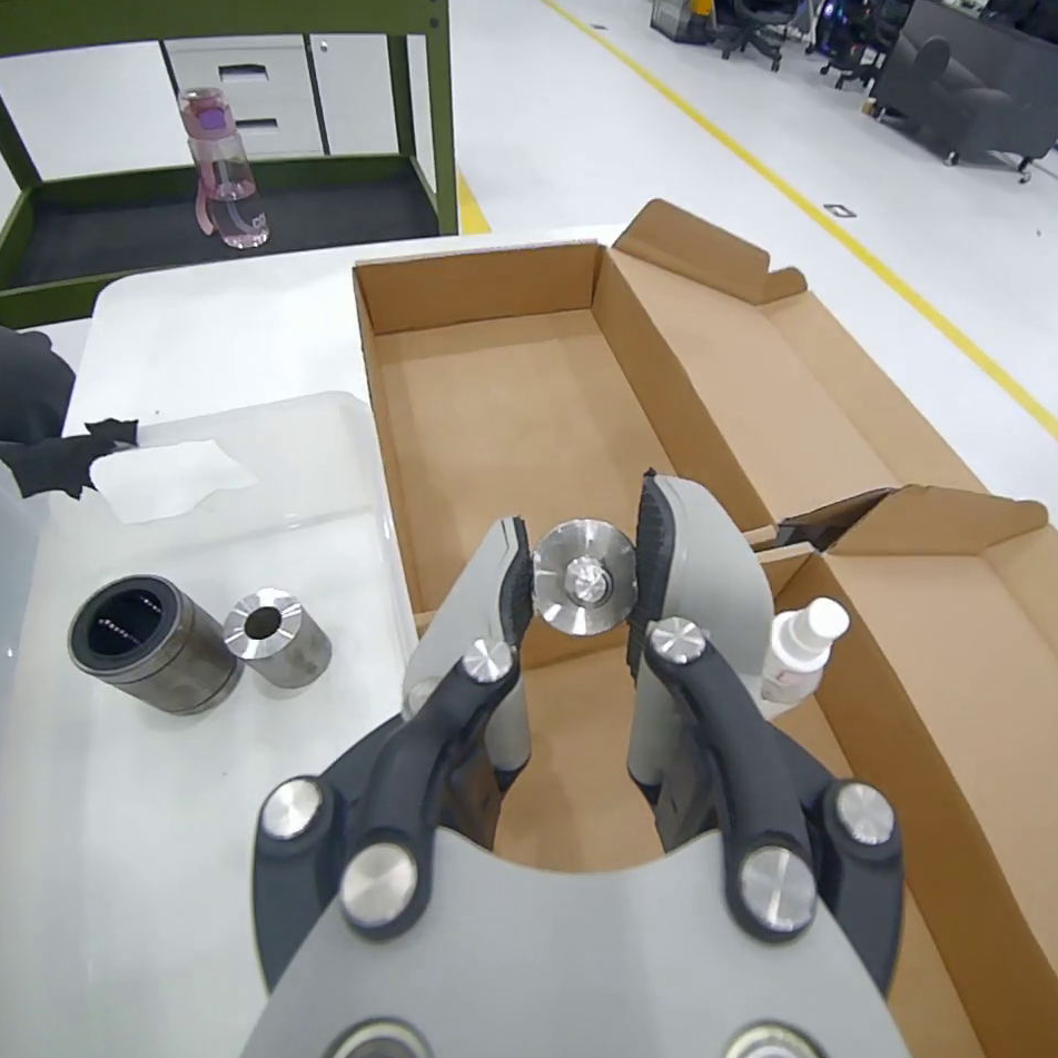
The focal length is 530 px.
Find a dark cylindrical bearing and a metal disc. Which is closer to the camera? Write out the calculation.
Dark cylindrical bearing: at (147, 644), depth: about 23.8 cm
Metal disc: at (585, 587), depth: about 12.2 cm
Compare the depths: 12.2 < 23.8
Closer: metal disc
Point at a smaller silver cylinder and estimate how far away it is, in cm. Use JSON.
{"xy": [274, 636], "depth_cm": 26.6}
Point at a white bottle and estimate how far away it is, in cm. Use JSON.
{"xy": [800, 649], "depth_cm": 20.9}
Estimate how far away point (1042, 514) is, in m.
0.398
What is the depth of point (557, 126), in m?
2.275
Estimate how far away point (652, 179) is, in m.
2.064
